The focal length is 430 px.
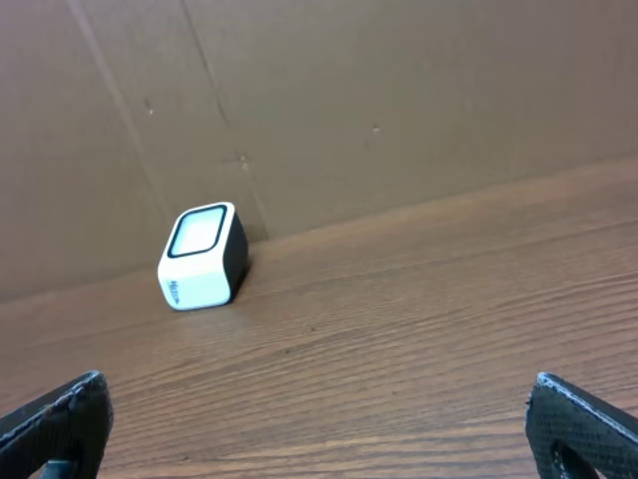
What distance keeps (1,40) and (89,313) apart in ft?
1.288

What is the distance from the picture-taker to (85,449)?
0.086 metres

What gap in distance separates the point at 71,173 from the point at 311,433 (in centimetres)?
55.7

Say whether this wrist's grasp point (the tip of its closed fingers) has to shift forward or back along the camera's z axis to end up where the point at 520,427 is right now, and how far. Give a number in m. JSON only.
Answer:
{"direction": "forward", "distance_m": 0.180}

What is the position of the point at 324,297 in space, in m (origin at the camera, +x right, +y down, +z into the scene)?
(0.007, 0.063, 0.476)

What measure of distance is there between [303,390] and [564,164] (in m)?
0.469

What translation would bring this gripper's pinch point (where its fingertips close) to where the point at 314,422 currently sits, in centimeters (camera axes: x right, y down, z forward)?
(-0.3, 10.4, 23.1)

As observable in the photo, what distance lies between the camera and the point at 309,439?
314mm

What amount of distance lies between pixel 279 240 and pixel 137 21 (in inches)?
13.69

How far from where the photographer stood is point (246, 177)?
0.630 meters

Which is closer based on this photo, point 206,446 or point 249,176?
point 206,446

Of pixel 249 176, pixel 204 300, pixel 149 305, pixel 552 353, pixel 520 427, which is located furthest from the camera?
pixel 249 176

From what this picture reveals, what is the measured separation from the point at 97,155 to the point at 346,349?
486 millimetres

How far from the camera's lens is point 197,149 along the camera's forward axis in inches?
24.36

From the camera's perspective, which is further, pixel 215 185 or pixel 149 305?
pixel 215 185

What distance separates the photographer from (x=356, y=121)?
0.582 m

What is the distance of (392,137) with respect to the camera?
587 mm

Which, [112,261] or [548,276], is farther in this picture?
[112,261]

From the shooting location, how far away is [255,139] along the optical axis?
0.604 metres

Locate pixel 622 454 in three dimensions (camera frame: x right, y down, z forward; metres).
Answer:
(0.047, 0.033, 0.066)

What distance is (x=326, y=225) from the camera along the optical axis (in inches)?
25.46

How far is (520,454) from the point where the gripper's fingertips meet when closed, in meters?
0.228

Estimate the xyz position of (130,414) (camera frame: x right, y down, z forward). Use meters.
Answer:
(-0.173, 0.161, 0.393)

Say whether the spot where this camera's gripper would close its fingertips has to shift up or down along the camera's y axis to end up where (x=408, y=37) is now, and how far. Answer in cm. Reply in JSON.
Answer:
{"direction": "up", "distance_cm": 28.5}

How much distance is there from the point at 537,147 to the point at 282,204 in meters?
0.360

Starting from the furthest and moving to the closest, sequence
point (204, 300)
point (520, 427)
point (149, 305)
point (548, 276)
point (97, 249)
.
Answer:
point (97, 249), point (149, 305), point (204, 300), point (548, 276), point (520, 427)

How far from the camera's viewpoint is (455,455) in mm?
272
